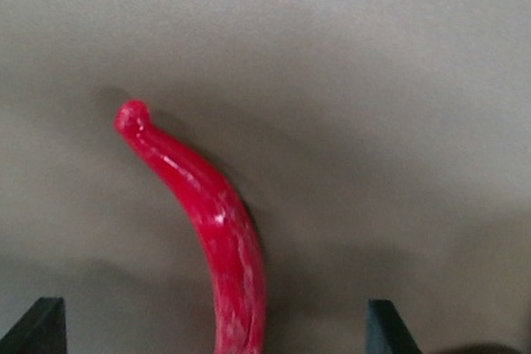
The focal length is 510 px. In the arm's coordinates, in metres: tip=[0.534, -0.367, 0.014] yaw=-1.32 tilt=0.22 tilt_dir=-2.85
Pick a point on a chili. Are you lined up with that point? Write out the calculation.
Chili: at (219, 256)
Spot straight below the gripper: (218, 301)
Gap right in the image: about 0.001 m
Gap up in the image: about 0.016 m
Image right, in the arm's axes = (cos(yaw), sin(yaw)) = (cos(-1.32), sin(-1.32)) = (0.248, -0.969)
Image up, in the arm's axes = (-sin(yaw), cos(yaw)) = (0.969, 0.248)
Move = gap right * image right + gap up * image up = 0.001 * (0.248, -0.969) + 0.016 * (0.969, 0.248) = (0.016, 0.003) m
New position = tip + move = (0.534, -0.367) + (0.016, 0.003) = (0.550, -0.364) m
Distance to move = sqrt(0.016^2 + 0.003^2) = 0.016 m
Lined up (within 0.02 m)? 0.016 < 0.02, so yes
